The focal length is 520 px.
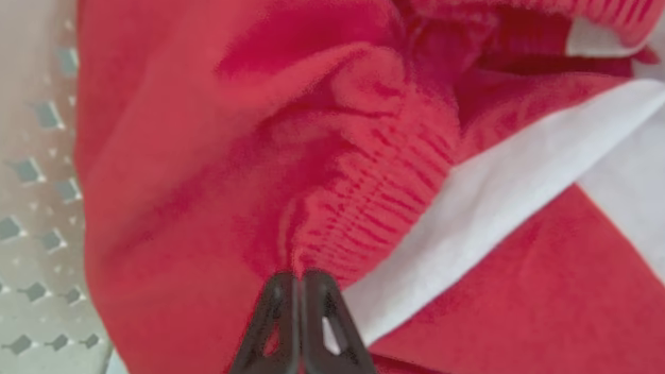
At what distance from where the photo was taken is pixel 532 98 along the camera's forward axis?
117 mm

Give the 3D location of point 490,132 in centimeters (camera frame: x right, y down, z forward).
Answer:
(3.4, -1.1, 11.7)

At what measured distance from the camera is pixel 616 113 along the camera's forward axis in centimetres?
10.8

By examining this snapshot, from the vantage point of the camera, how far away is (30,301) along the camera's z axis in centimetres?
11.2

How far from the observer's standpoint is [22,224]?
108 mm

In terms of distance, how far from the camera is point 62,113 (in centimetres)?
11.4

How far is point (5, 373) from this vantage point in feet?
0.354

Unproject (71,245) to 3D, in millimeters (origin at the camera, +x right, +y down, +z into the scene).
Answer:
(-66, 15, 125)

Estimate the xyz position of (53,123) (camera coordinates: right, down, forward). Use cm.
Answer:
(-6.2, -1.4, 11.2)

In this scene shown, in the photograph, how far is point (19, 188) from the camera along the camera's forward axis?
105 mm

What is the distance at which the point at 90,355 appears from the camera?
0.137 m

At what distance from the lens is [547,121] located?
11.2cm
